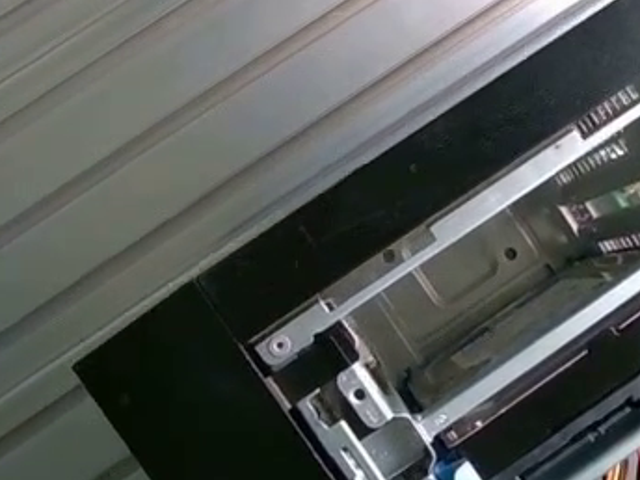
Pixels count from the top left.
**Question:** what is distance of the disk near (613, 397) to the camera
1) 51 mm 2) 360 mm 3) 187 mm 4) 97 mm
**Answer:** 3) 187 mm

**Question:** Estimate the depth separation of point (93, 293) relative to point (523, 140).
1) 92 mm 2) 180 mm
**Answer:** 2) 180 mm

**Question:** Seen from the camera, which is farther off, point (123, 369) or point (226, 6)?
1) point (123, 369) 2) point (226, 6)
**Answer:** 2) point (226, 6)

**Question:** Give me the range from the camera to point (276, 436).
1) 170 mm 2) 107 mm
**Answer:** 1) 170 mm

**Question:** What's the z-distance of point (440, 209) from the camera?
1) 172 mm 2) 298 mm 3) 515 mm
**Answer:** 1) 172 mm

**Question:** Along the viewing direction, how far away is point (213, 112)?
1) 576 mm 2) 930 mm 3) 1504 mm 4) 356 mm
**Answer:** 4) 356 mm

